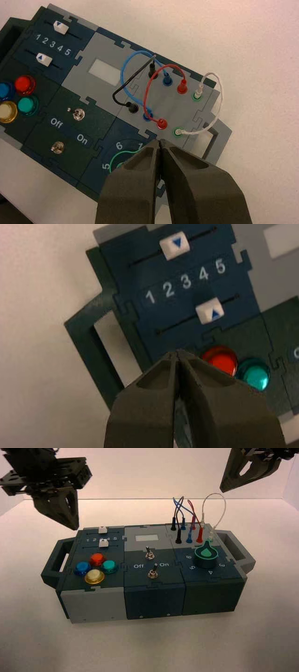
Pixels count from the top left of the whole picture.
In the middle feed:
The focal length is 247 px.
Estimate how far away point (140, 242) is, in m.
0.178
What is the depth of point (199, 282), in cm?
19.1
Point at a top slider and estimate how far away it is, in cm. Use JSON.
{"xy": [175, 245], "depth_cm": 16.8}
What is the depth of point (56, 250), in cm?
24.9
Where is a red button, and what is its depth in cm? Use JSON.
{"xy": [221, 359], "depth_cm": 19.6}
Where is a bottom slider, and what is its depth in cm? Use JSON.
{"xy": [209, 310], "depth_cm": 18.4}
